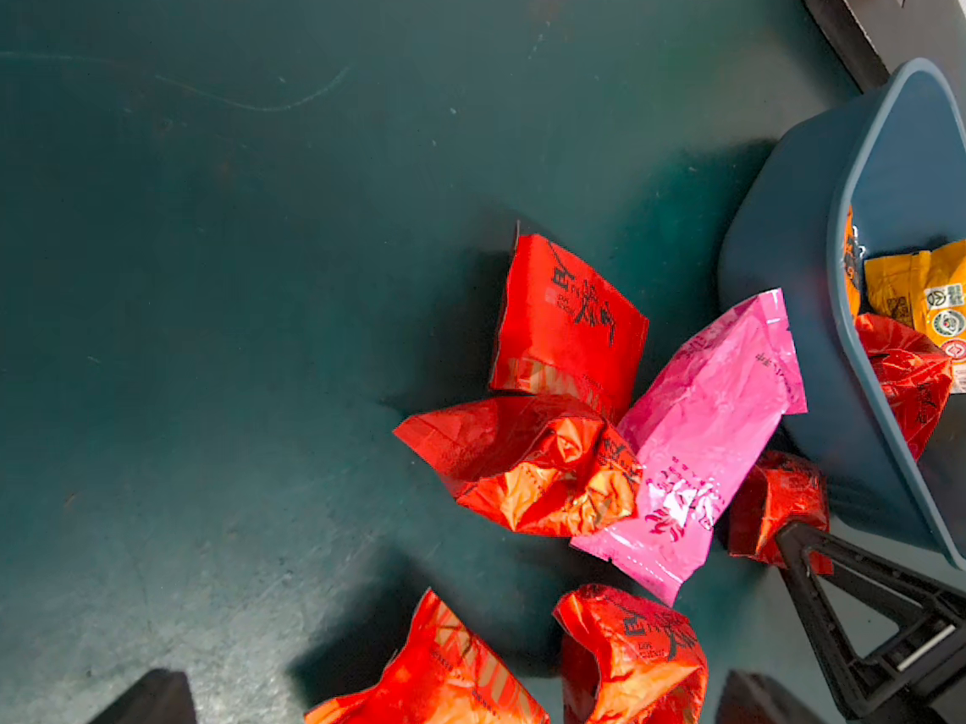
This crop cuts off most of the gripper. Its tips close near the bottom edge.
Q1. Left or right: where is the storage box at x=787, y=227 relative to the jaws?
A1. right

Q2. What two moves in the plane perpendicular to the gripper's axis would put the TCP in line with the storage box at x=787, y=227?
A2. 14.5 centimeters right, 3.5 centimeters up

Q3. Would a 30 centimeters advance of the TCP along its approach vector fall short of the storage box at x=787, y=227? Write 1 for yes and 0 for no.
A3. 0

